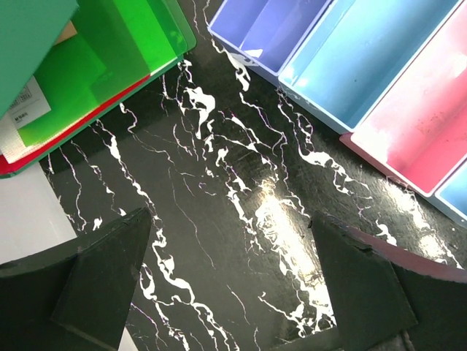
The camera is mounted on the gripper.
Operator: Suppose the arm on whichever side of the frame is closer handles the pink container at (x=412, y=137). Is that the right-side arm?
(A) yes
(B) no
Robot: A
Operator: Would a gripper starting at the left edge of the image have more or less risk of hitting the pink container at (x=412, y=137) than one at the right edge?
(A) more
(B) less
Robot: B
